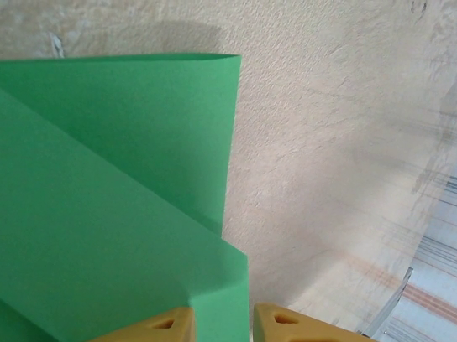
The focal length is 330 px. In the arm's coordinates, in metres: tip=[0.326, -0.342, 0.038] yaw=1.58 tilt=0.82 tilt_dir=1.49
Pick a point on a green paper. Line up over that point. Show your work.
Green paper: pixel (79, 209)
Spot straight below the gripper: (210, 309)
Error right in the image ≈ -0.026 m
Error up in the image ≈ 0.040 m
Image right, in the arm's axes = (cos(yaw), sin(yaw)) = (cos(1.58), sin(1.58)) = (-0.009, 1.000)
Image up, in the arm's axes = (-sin(yaw), cos(yaw)) = (-1.000, -0.009)
Move = error right × image right + error up × image up = -0.026 × (-0.009, 1.000) + 0.040 × (-1.000, -0.009) = (-0.040, -0.026) m
Goal = tip + move = (0.326, -0.342) + (-0.040, -0.026) = (0.286, -0.368) m
Distance to move = √((-0.040)² + (-0.026)²) = 0.048 m
Lined up already (within 0.02 m)? 0.048 ≥ 0.02, so no
